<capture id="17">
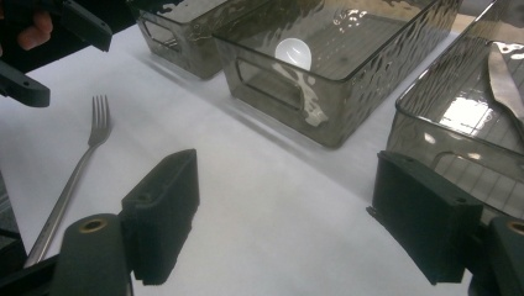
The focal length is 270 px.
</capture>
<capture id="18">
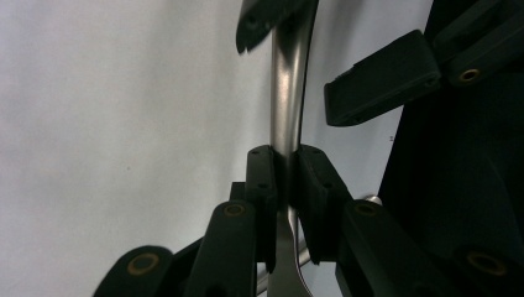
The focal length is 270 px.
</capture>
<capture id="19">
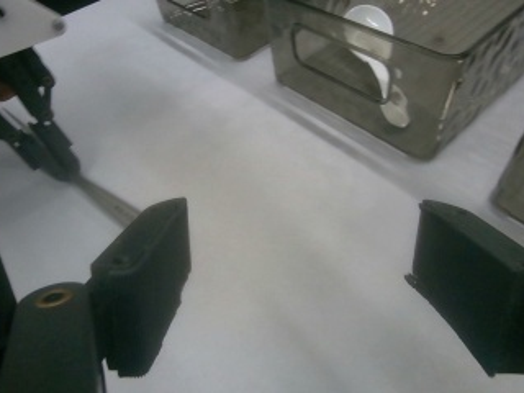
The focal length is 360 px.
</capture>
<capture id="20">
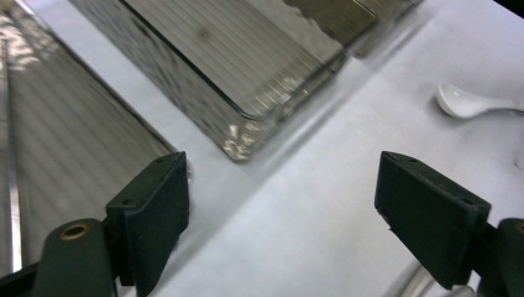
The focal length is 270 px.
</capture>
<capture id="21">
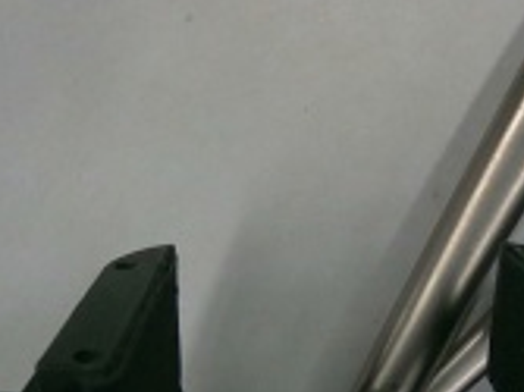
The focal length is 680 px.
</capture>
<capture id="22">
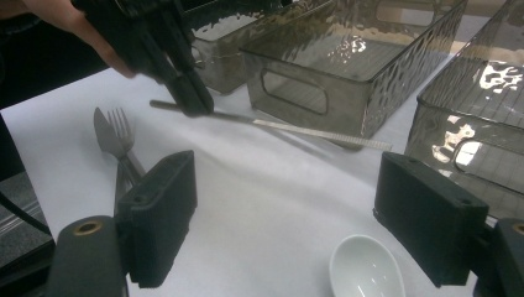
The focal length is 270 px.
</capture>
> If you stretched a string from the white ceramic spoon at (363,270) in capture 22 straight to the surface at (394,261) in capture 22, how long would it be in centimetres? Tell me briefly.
They're about 1.9 cm apart.
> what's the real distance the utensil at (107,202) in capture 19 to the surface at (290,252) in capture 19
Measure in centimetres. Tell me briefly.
Somewhere around 13.5 cm.
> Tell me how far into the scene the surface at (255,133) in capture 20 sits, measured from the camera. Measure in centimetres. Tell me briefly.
I'd say 17.7 cm.
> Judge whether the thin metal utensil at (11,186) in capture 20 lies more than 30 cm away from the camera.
no
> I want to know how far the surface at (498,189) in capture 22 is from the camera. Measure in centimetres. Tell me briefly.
It's 17.8 cm away.
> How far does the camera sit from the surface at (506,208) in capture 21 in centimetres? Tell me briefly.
Close to 12.3 cm.
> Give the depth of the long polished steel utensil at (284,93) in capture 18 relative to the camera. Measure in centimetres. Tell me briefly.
The depth is 8.9 cm.
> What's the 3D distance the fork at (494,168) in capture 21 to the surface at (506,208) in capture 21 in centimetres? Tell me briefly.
Roughly 0.8 cm in a straight line.
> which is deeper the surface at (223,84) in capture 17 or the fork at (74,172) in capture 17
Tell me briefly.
Probably the surface at (223,84) in capture 17.
